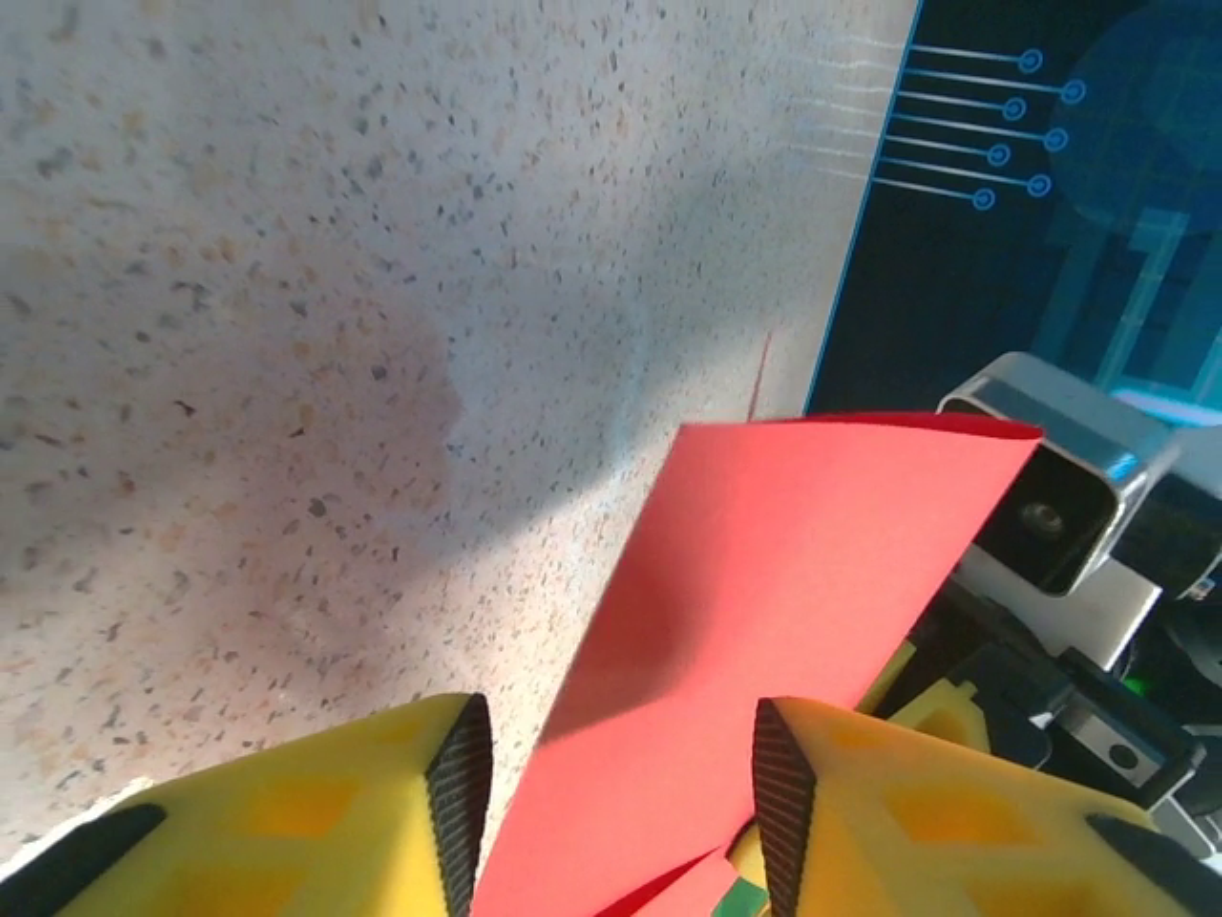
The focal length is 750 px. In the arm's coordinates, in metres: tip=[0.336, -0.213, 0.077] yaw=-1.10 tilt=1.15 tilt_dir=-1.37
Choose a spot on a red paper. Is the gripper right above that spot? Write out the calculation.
Red paper: at (791, 545)
Where the gripper would land: (584, 714)
Gap right in the picture ~ 0.027 m
Gap up in the picture ~ 0.013 m
Picture right, in the arm's axes = (cos(yaw), sin(yaw)) = (cos(-1.10), sin(-1.10)) = (0.454, -0.891)
Picture up, in the arm's axes = (-sin(yaw), cos(yaw)) = (0.891, 0.454)
Move = gap right * picture right + gap up * picture up = 0.027 * (0.454, -0.891) + 0.013 * (0.891, 0.454) = (0.024, -0.018) m
Goal = tip + move = (0.336, -0.213) + (0.024, -0.018) = (0.360, -0.231) m
Length of the move = sqrt(0.024**2 + (-0.018)**2) = 0.030 m
Lined up (within 0.02 m)? 0.030 >= 0.02, so no
